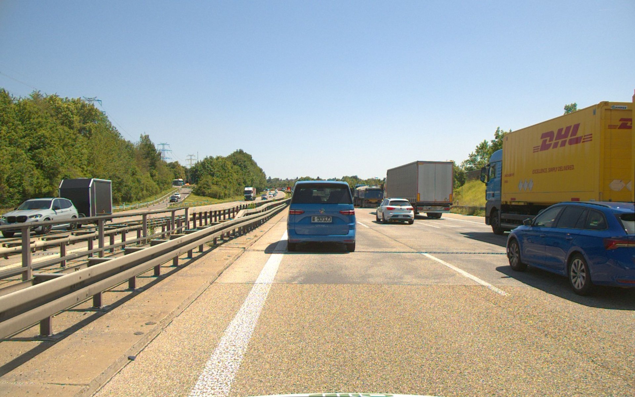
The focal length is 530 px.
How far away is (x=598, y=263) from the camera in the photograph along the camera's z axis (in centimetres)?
822

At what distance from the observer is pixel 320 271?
415 inches

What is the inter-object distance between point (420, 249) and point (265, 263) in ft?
17.4

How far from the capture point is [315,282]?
30.5 ft

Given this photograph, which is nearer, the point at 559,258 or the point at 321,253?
the point at 559,258

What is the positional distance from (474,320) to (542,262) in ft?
13.6

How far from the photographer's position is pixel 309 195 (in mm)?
13967

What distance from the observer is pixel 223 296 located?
26.1 ft

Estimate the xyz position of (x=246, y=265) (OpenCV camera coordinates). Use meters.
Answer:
(-1.59, 1.40, 11.19)

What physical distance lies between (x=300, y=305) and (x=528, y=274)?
5.40 meters

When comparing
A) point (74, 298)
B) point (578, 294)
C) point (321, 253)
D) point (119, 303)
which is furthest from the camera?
point (321, 253)

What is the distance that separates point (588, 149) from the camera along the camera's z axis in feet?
50.0

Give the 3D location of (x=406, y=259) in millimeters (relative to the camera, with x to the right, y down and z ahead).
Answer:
(1965, 1437, 12454)

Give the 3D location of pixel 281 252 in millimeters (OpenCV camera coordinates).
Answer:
(-1052, 1415, 13772)

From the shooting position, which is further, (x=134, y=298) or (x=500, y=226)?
(x=500, y=226)

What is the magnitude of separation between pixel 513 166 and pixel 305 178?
33.5ft

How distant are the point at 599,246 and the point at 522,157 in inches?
492

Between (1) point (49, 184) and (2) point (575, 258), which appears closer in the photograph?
(2) point (575, 258)

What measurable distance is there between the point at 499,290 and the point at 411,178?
31512mm

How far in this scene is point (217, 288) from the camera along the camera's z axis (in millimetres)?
8606

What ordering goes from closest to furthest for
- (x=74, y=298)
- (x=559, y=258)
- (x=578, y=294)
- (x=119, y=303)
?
(x=74, y=298) < (x=119, y=303) < (x=578, y=294) < (x=559, y=258)

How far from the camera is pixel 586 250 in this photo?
27.9ft

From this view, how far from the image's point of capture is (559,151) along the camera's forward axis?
17.0m
